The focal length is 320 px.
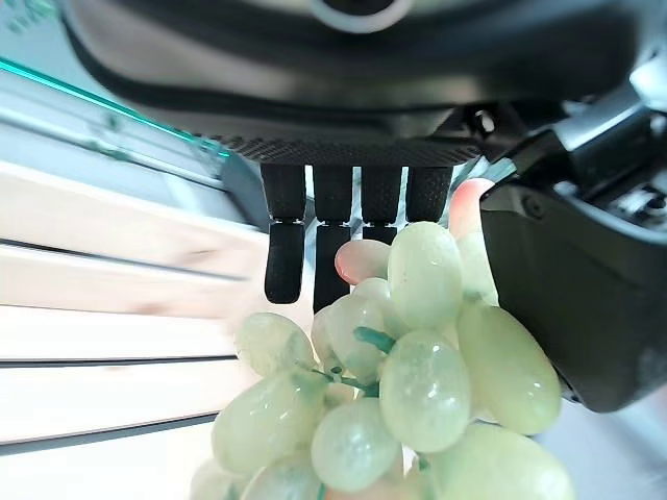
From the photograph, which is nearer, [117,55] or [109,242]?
[117,55]

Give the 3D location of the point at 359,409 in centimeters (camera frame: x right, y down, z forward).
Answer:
(0.2, 3.1, 6.5)

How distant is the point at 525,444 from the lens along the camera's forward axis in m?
0.062

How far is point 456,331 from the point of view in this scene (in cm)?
7.5

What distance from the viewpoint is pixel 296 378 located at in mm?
67

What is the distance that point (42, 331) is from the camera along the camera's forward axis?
0.272 metres

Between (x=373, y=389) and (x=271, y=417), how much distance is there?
0.022 meters

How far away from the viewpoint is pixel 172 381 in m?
0.300

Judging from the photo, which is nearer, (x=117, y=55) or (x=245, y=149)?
(x=117, y=55)

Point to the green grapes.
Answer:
[402,376]

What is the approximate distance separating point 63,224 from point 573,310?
14.08 inches

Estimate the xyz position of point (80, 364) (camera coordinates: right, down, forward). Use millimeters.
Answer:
(-232, 89, 270)

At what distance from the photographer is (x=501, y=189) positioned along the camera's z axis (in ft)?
0.206

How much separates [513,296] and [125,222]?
334 millimetres

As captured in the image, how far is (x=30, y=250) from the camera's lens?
0.872 ft

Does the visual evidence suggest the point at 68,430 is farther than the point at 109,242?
No

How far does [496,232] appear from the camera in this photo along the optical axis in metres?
0.069
